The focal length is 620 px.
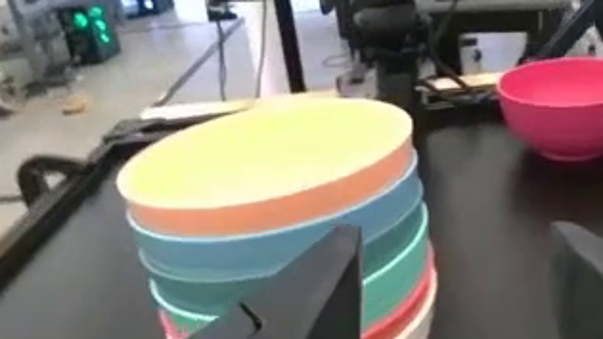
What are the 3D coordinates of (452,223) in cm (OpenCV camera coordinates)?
(13.2, 4.7, 52.7)

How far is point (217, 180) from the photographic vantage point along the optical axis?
0.337 metres

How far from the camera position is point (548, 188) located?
1.794 ft

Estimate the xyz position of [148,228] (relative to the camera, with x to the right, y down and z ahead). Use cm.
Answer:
(-6.4, 2.5, 27.9)

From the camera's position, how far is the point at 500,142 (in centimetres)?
65.5

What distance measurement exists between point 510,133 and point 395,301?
441 millimetres

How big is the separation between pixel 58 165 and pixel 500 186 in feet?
1.583

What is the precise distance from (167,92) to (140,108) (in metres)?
0.210

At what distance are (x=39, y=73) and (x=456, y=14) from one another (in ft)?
13.345

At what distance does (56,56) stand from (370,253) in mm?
5079

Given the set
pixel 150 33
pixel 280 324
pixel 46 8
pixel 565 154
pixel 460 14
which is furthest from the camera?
pixel 150 33

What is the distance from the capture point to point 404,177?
0.936 ft

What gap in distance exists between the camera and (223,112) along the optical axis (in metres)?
0.856

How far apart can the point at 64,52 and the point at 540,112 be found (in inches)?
194.48

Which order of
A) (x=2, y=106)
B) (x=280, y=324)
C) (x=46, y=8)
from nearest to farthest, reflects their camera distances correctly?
(x=280, y=324), (x=2, y=106), (x=46, y=8)

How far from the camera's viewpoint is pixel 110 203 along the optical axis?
27.01 inches

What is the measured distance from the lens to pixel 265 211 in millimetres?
255

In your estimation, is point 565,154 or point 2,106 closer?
point 565,154

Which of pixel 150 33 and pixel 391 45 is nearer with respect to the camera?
pixel 391 45

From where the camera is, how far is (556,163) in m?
0.587

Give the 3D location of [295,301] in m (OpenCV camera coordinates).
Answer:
(0.000, 0.016, 0.077)

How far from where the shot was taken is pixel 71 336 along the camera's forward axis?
1.596 ft
